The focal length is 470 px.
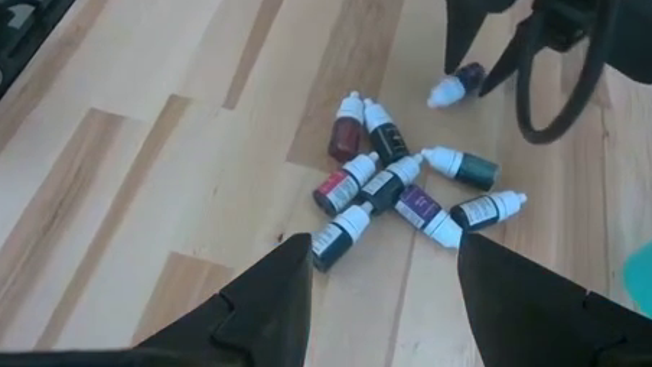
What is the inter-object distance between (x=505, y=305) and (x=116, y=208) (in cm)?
24.6

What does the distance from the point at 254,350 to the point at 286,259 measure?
0.099 feet

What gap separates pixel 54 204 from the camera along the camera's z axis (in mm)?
273

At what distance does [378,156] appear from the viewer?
294mm

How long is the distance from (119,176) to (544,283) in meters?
0.262

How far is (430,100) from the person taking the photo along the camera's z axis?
12.90 inches

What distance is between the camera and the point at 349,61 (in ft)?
1.107

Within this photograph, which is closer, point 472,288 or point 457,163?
point 472,288

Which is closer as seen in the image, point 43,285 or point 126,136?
point 43,285

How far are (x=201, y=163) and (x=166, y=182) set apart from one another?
0.023 meters

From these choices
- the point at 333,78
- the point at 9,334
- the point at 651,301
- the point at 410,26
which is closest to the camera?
the point at 9,334

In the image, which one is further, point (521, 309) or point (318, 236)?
point (318, 236)

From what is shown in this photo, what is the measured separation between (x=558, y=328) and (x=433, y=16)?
1.117ft

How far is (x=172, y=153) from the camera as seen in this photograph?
0.293 m

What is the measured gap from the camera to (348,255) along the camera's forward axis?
0.899ft

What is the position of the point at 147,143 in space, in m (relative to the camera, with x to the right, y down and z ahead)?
(-0.111, -0.025, 0.295)

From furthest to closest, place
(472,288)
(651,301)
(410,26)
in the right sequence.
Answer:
(410,26), (651,301), (472,288)

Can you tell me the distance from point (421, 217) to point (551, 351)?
205 mm

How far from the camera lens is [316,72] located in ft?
1.084

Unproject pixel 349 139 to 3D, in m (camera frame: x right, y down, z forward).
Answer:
(0.015, -0.027, 0.290)

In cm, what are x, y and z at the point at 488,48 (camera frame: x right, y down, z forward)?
(12.6, -10.4, 35.5)

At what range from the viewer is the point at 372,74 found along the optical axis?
33.5 cm

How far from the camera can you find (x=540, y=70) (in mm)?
350
